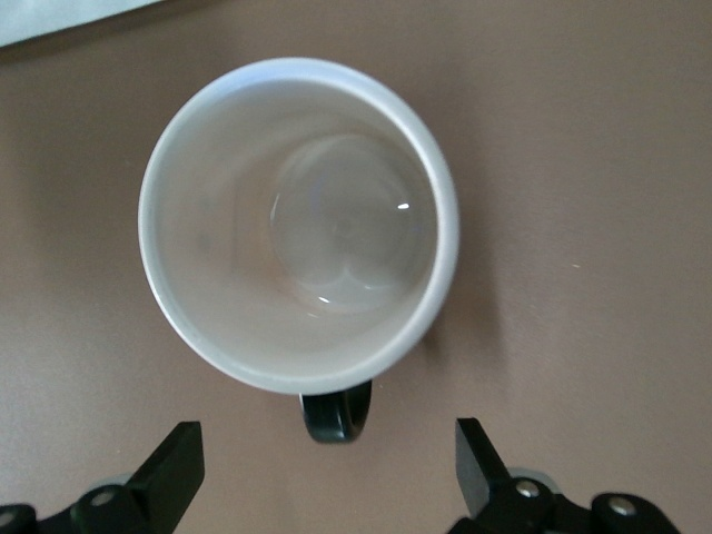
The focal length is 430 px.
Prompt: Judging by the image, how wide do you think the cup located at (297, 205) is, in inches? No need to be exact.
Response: 4 inches

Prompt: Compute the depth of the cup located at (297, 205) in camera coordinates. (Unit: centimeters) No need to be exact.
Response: 21 centimeters

